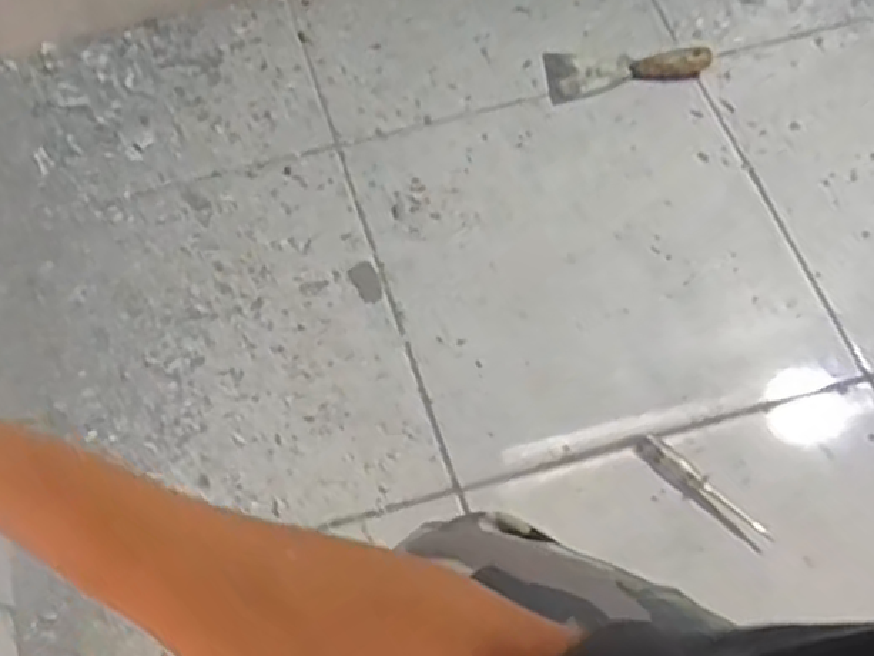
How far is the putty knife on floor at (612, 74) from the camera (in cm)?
103.3
